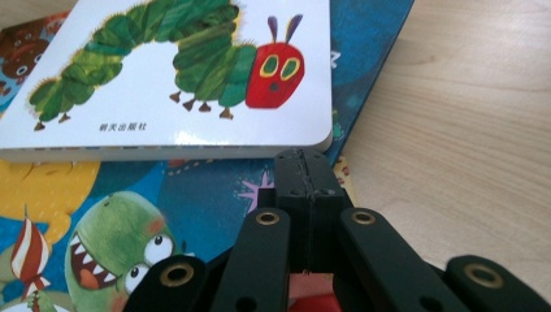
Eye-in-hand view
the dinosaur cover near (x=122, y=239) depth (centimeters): 12.2
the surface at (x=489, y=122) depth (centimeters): 14.6
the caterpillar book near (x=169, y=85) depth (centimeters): 14.3
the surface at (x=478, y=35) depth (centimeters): 17.5
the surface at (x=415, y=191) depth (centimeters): 13.7
